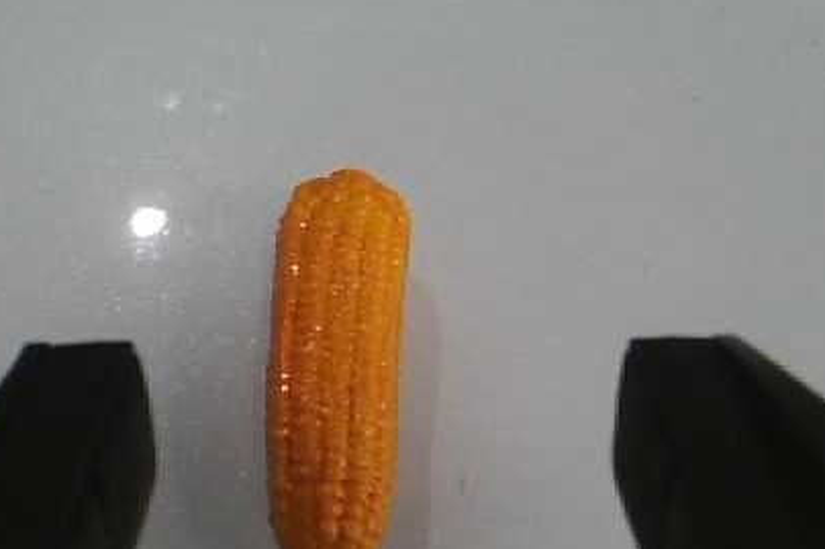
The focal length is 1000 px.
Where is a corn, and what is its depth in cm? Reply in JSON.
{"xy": [346, 231], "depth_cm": 32.9}
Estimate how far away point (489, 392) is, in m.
0.343
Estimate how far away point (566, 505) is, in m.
0.322
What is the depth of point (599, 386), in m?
0.344
